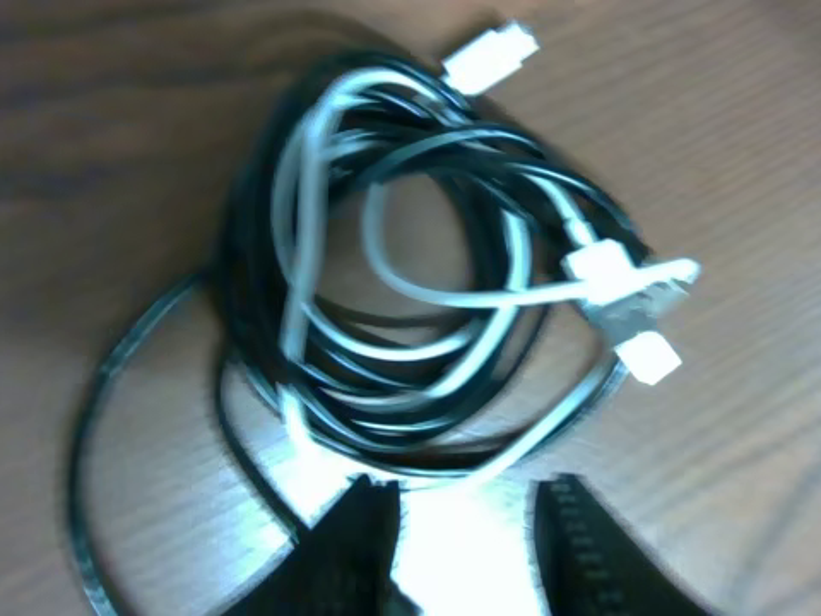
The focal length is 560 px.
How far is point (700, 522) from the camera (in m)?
0.203
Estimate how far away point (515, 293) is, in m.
0.153
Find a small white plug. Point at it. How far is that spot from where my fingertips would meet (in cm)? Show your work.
Where the fingertips would meet: pixel (463, 505), depth ≈ 9.5 cm
Small white plug: pixel (486, 60), depth ≈ 15.3 cm
Forward = object depth - fingertip depth = 15.3 - 9.5 = 5.8 cm
Right of the fingertips ≈ 0.6 cm
Down from the fingertips ≈ -10.2 cm
Straight-line distance = √(forward² + right² + down²) = √(5.8² + 0.6² + (-10.2)²) = 11.7 cm
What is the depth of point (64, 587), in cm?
13.9
